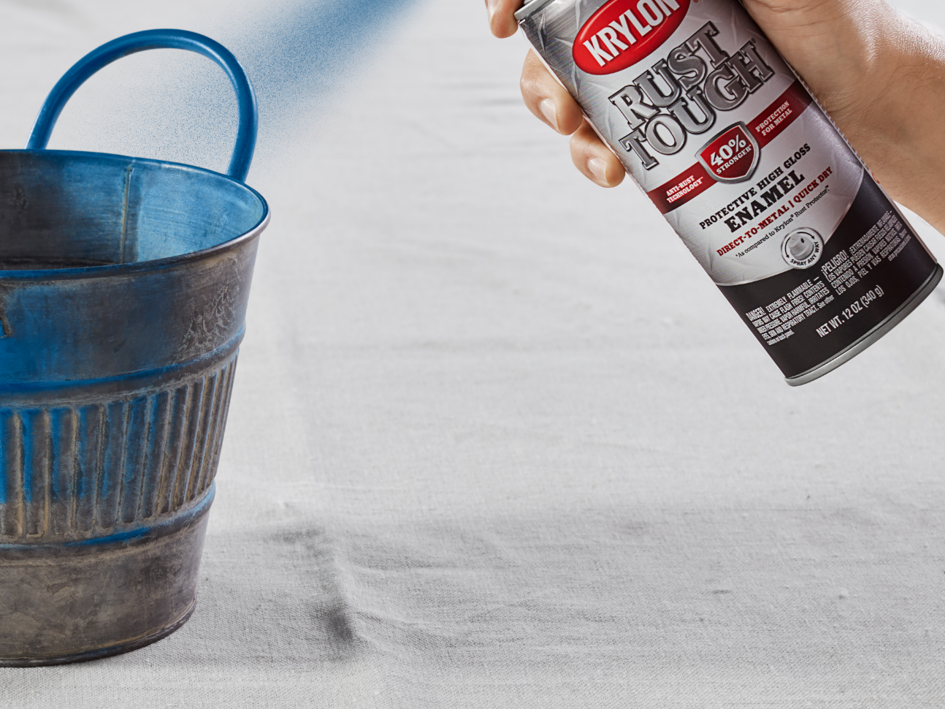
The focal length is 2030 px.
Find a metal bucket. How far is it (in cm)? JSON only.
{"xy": [12, 376], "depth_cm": 73.8}
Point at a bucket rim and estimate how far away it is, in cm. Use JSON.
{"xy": [30, 272], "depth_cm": 72.1}
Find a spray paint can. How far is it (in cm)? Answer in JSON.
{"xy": [716, 131], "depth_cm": 72.0}
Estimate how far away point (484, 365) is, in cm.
109.1
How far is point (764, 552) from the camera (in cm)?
89.3
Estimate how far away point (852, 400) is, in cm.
105.1
